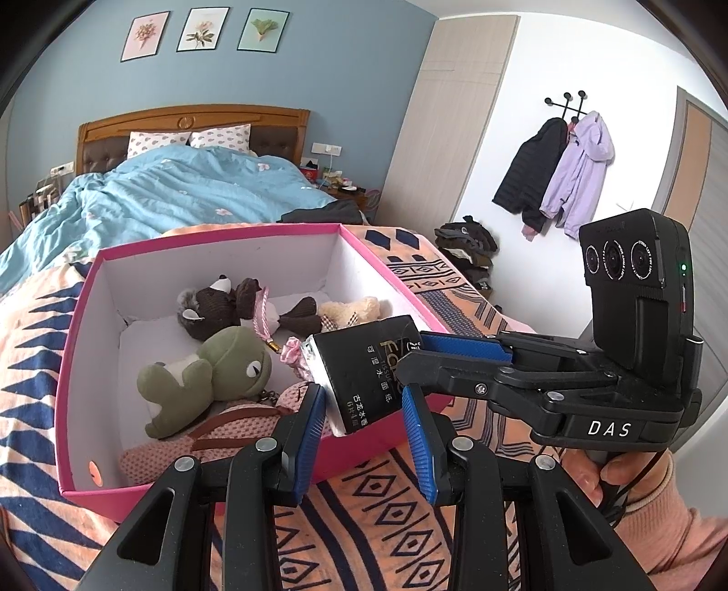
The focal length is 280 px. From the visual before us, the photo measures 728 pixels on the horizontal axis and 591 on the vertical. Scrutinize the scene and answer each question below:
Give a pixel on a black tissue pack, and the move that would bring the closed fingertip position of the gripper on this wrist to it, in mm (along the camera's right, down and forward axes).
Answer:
(364,378), offset (-1, -10, -11)

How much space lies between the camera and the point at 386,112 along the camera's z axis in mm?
1785

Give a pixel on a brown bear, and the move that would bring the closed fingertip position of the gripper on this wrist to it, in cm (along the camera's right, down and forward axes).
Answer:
(219, 305), offset (-14.0, -4.9, 11.0)

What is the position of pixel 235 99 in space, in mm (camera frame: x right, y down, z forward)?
(-882, -1489, 1290)

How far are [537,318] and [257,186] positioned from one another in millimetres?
1593

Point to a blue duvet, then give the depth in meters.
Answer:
(182, 191), 0.849 meters

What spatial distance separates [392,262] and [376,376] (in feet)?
1.324

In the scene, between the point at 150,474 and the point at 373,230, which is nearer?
the point at 150,474

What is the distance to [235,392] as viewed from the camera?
0.647ft

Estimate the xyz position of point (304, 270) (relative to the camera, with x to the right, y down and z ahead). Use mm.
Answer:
(-77, -63, 339)

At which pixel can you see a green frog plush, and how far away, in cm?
(219, 364), 19.1 cm

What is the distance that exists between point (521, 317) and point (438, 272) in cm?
118.2

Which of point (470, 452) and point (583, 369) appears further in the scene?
point (583, 369)

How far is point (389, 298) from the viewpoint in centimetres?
27.1

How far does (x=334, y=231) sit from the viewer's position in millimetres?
321

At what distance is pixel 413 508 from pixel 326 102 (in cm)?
225.2

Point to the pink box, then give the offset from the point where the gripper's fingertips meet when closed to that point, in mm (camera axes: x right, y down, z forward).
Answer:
[219,234], offset (-149, -122, 116)

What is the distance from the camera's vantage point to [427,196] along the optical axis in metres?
1.876

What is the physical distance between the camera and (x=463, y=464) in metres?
0.069

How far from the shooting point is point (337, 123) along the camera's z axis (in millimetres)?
1723

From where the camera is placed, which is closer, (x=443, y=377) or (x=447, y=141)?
(x=443, y=377)

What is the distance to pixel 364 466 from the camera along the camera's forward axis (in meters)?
0.218
